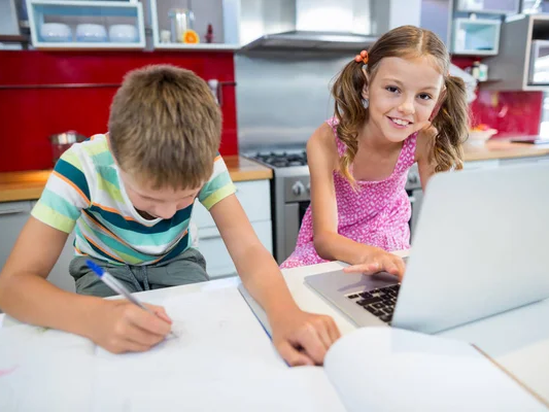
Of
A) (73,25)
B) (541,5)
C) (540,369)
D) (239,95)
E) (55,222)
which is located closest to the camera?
(540,369)

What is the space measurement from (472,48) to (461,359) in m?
2.70

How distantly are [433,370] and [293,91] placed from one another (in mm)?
2136

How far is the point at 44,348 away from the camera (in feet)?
1.82

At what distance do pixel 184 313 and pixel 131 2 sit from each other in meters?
1.61

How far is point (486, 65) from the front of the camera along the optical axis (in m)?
2.71

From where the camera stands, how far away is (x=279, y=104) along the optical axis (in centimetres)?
238

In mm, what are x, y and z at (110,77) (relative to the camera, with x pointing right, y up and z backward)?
(-824, 645, -2064)

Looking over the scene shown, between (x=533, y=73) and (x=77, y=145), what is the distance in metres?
2.62

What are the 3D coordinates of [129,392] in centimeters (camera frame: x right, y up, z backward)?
(-16, -21, -46)

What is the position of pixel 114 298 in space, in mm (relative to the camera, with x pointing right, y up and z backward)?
(-268, -155, -687)

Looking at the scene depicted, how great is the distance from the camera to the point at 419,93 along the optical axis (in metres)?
0.99

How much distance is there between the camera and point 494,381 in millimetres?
424

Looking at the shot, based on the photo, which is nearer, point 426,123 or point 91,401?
point 91,401

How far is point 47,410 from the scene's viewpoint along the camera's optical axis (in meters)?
0.44

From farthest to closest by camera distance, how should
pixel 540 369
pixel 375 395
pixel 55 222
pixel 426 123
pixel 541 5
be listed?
pixel 541 5, pixel 426 123, pixel 55 222, pixel 540 369, pixel 375 395

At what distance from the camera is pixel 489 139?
2897mm

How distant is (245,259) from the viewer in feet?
2.59

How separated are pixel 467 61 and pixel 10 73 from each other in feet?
8.77

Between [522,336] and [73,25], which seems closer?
[522,336]

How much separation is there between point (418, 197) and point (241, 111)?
1.07 metres

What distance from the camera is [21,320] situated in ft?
2.04

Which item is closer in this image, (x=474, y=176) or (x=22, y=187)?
(x=474, y=176)
